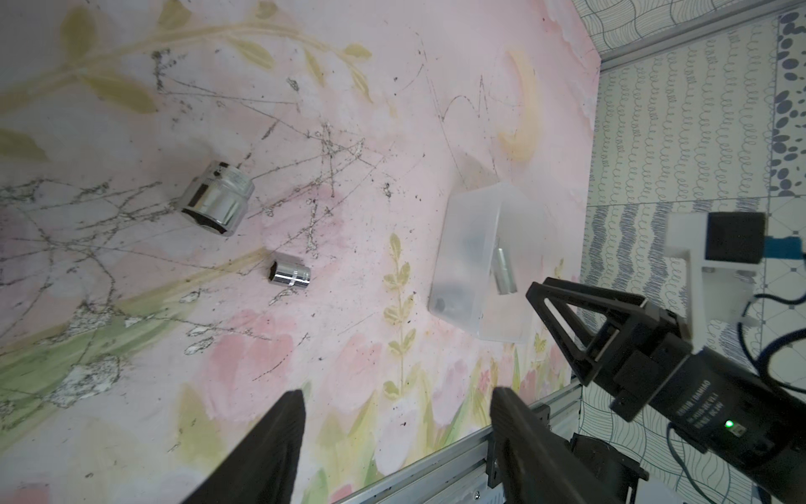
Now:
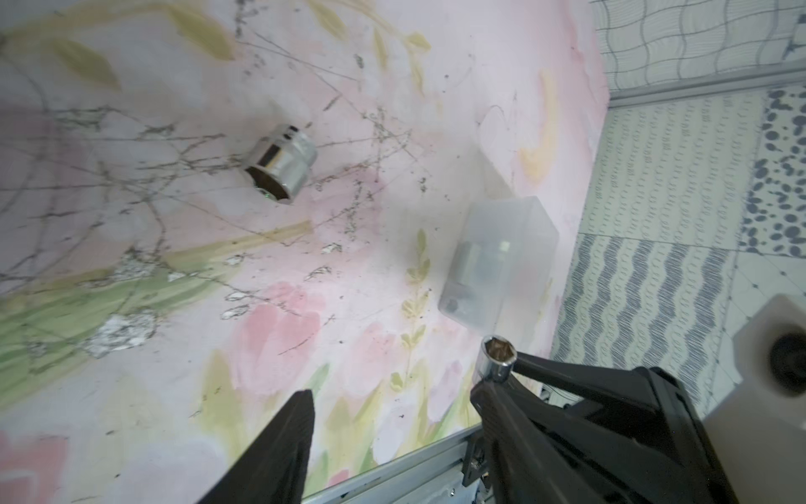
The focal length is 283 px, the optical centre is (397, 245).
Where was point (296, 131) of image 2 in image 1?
[226, 166]
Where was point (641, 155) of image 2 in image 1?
[645, 113]
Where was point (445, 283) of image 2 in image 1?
[431, 284]
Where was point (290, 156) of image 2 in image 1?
[218, 191]
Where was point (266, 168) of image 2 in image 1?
[195, 207]
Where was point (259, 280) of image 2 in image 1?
[220, 312]
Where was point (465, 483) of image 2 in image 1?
[491, 484]
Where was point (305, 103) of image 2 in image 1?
[241, 136]
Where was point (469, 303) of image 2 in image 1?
[457, 300]
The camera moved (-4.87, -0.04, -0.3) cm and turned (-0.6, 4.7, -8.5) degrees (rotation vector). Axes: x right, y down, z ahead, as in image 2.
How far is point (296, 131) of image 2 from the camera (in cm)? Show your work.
Same point in image 1: (226, 166)
Lens distortion: small
Without the rotation = (226, 166) rotated by (0.6, -4.7, 8.5) degrees = (207, 131)
Disparity in x = 207 - 296 = -89 px
Pixels from centre = 207 - 397 = -190 px
Depth = (focal length · move right - pixels from centre · move ahead) / disparity = (283 · (-4.87) - (-190) · (-0.3)) / (-89) = (-1378.21 - 57) / (-89) = -1435.21 / (-89) = 16.1 cm
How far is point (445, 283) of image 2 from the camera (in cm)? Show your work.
Same point in image 1: (431, 284)
Lens distortion: small
Without the rotation = (431, 284) rotated by (0.6, -4.7, 8.5) degrees = (402, 284)
Disparity in x = 402 - 445 = -43 px
Pixels from centre = 402 - 397 = 5 px
Depth = (focal length · move right - pixels from centre · move ahead) / disparity = (283 · (-4.87) - 5 · (-0.3)) / (-43) = (-1378.21 - (-1.5)) / (-43) = -1376.71 / (-43) = 32.0 cm
